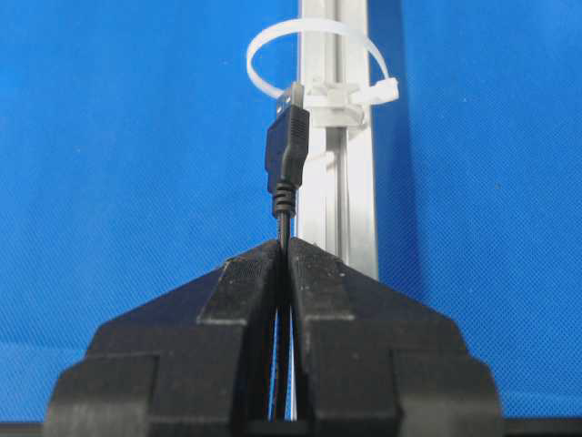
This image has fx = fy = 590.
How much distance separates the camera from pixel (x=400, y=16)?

approx. 29.6 centimetres

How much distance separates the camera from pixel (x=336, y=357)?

approx. 8.4 centimetres

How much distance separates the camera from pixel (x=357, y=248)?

approx. 21.5 centimetres

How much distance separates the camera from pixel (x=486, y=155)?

approx. 26.3 centimetres

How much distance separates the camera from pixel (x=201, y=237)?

approx. 24.4 centimetres

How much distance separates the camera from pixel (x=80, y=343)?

approx. 22.4 centimetres

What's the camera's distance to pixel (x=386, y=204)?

approx. 25.1 centimetres

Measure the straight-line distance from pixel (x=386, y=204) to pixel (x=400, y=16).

approx. 10.6 centimetres

